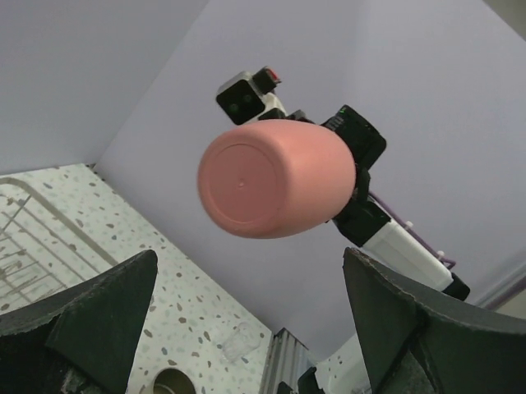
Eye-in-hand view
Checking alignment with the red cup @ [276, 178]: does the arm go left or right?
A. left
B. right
B. right
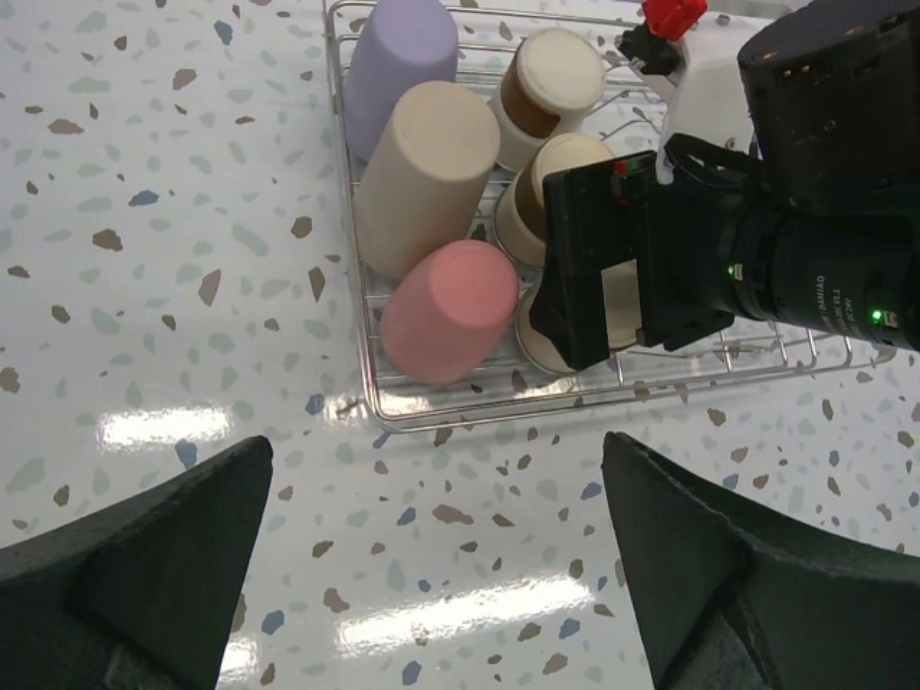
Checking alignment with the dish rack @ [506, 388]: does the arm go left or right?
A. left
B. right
B. right
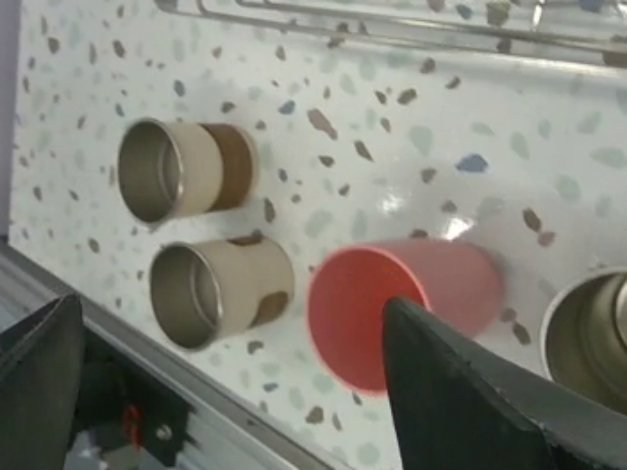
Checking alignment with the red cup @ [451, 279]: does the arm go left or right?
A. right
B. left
A. right
